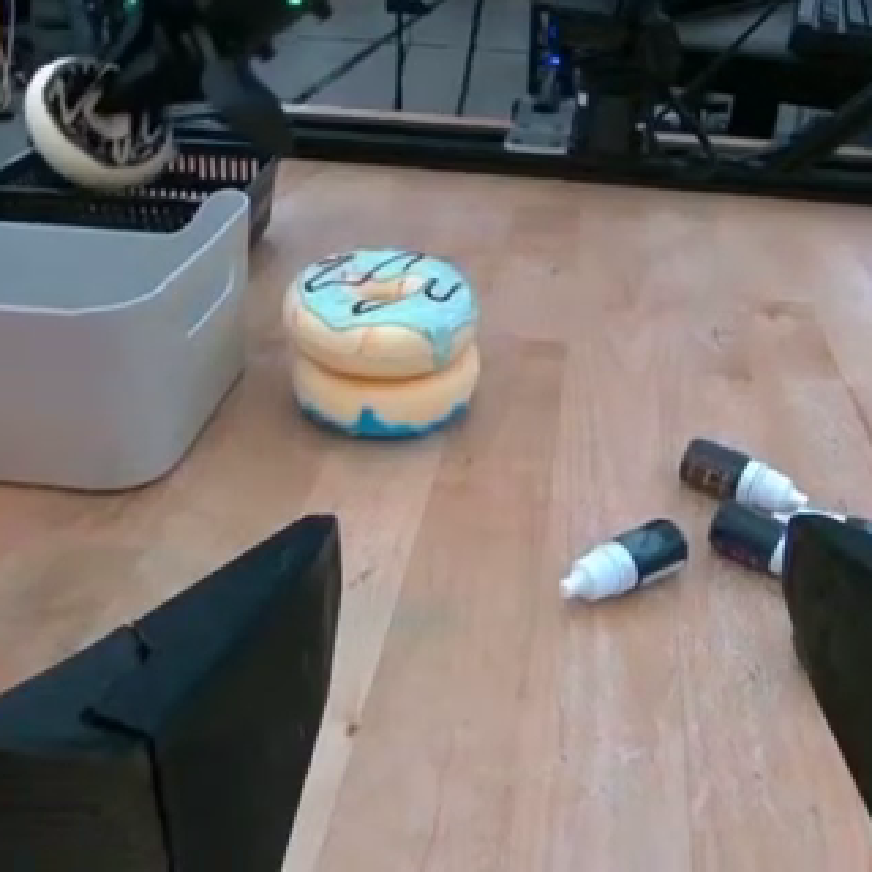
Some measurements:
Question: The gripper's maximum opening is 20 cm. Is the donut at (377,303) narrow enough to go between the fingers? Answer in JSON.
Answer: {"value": true}

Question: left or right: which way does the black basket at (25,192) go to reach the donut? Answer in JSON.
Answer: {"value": "right"}

